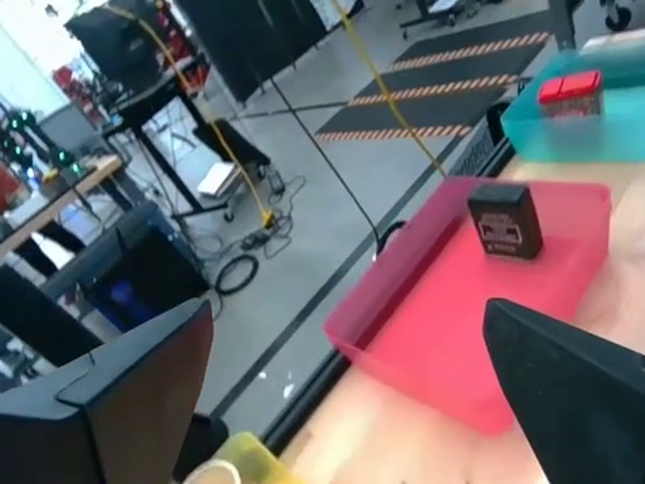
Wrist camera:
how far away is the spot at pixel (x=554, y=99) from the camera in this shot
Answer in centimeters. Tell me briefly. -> 54.9 centimeters or so.
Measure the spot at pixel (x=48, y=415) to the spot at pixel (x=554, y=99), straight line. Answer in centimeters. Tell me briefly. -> roughly 62.2 centimeters
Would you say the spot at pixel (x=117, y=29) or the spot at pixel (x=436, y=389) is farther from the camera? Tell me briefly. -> The spot at pixel (x=117, y=29).
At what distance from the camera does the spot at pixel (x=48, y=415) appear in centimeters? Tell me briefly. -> About 5.3 centimeters.
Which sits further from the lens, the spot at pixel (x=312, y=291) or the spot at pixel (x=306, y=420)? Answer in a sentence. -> The spot at pixel (x=312, y=291) lies farther out.
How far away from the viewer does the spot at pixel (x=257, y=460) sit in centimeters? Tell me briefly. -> About 39.9 centimeters.
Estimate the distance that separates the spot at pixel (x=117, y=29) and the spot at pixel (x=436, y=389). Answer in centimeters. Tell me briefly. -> 296.7 centimeters or so.
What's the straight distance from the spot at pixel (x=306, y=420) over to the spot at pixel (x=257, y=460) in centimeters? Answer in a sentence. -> I'd say 6.8 centimeters.
